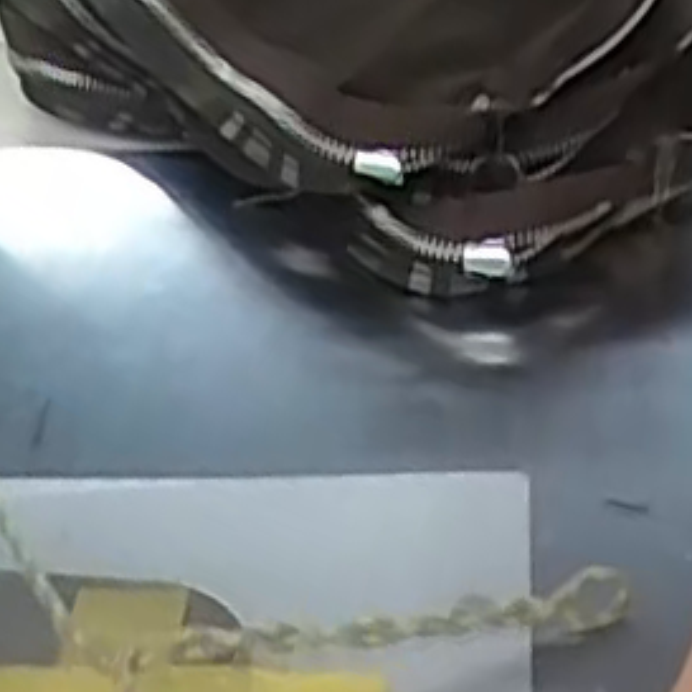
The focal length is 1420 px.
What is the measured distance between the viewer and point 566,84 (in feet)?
1.272

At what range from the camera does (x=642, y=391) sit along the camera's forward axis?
0.369 metres

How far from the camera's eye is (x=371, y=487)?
347mm

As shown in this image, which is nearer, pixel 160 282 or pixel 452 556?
pixel 452 556

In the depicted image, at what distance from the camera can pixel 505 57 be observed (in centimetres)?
40.1

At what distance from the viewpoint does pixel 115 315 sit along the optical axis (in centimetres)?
40.6

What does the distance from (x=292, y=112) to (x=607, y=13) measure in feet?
0.305

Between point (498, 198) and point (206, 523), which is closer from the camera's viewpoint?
point (206, 523)

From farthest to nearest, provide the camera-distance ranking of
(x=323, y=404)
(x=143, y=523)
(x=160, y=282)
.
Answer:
(x=160, y=282) → (x=323, y=404) → (x=143, y=523)

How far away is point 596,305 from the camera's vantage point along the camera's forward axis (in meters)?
0.411

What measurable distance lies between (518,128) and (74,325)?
0.441 feet

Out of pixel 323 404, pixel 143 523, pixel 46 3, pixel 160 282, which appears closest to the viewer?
pixel 143 523

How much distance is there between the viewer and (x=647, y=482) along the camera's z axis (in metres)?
0.340

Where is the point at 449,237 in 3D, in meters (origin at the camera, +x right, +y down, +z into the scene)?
(0.029, -0.030, 0.389)

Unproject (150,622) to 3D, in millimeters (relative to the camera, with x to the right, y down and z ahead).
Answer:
(-42, 60, 318)

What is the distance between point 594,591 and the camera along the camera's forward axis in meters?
0.311

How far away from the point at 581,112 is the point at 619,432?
0.095 metres

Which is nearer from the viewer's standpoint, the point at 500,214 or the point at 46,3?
the point at 500,214

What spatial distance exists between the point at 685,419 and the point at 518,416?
43 millimetres

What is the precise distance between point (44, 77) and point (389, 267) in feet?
0.545

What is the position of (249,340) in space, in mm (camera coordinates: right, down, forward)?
(-27, -2, 401)

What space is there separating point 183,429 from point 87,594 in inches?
2.15

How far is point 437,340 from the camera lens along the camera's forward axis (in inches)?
16.11
